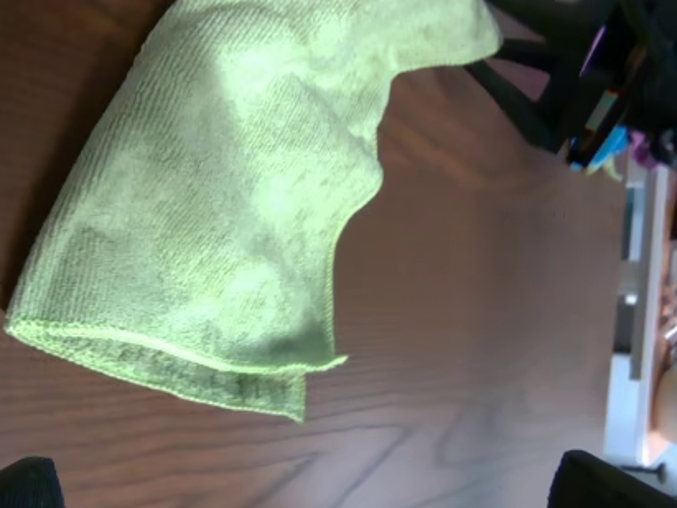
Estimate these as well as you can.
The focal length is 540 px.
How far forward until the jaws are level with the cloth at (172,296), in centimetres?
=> 11.8
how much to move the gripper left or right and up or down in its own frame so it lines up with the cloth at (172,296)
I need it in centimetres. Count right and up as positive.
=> (-4.8, -2.3)
